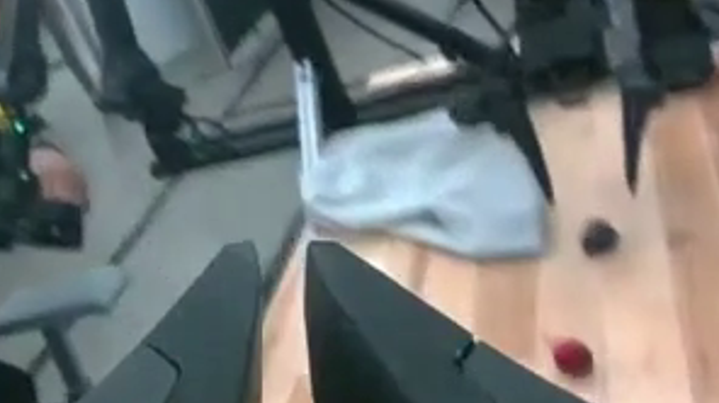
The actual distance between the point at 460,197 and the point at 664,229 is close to 17 cm.
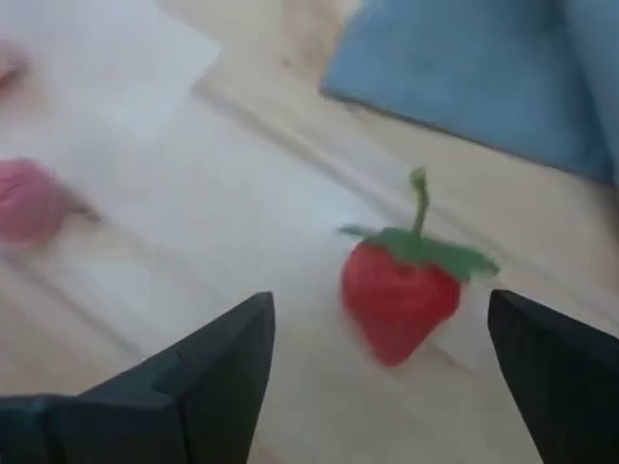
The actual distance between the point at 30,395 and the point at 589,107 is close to 19 cm.
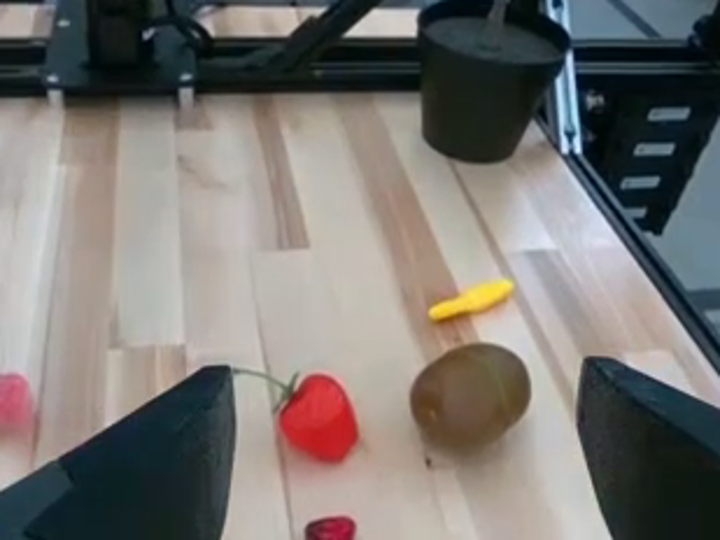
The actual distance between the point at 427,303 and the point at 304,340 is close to 9 cm.
